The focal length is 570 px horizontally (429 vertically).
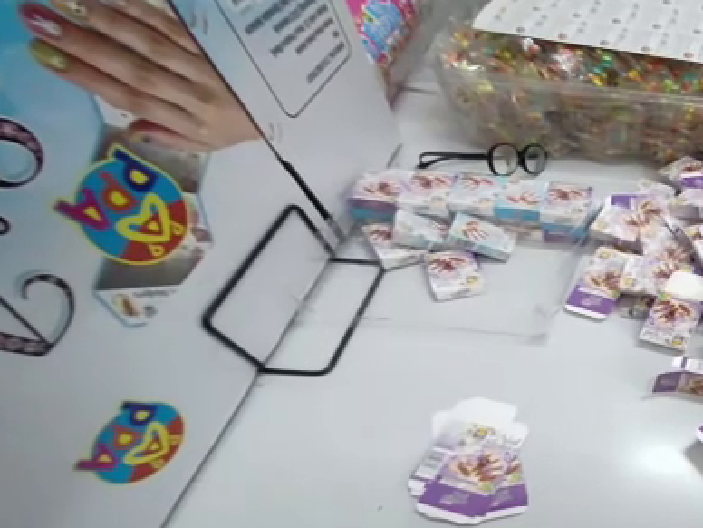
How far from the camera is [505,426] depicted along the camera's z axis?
40.8 centimetres

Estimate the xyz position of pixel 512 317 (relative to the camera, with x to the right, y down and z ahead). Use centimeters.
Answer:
(11.7, 5.4, 48.1)

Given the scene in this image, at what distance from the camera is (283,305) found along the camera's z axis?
0.53 m

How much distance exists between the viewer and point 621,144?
23.29 inches

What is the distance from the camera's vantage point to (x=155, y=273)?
421 millimetres

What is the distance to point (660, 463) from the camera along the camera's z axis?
1.151ft

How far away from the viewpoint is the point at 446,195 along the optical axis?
0.56m

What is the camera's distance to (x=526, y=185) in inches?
21.63

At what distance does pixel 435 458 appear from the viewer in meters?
0.40

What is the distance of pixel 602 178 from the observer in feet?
1.94

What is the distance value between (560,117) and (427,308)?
0.31 metres

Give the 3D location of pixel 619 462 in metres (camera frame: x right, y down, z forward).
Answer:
(0.164, 0.183, 0.361)

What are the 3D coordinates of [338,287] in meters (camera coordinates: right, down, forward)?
(-0.010, 0.026, 0.559)
